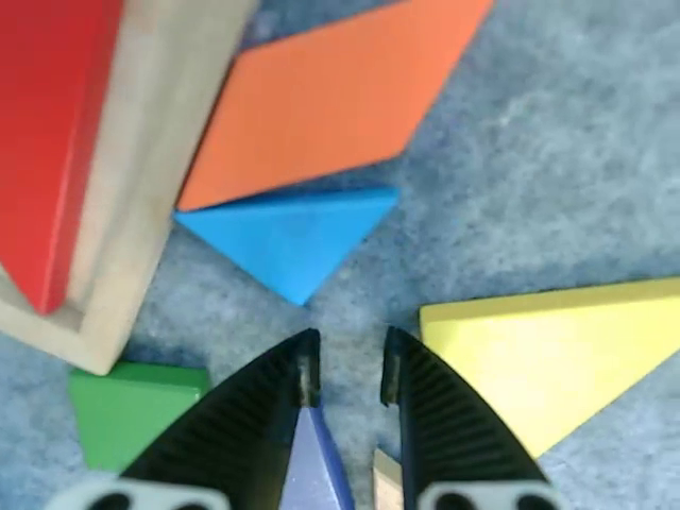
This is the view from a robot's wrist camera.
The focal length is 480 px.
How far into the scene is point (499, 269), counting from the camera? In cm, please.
about 11.1 centimetres
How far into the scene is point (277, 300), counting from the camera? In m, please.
about 0.120 metres
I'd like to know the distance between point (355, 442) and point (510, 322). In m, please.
about 0.061 metres
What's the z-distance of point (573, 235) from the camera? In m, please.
about 0.106 metres
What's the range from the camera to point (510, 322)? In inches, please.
about 4.3 inches
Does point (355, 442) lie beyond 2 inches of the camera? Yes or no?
yes
